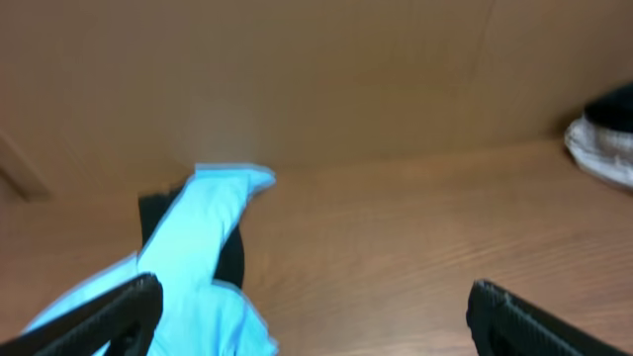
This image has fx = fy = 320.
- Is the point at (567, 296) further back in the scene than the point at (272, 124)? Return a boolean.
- false
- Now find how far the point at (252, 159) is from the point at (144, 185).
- 0.226 m
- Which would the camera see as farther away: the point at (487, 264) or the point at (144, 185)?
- the point at (144, 185)
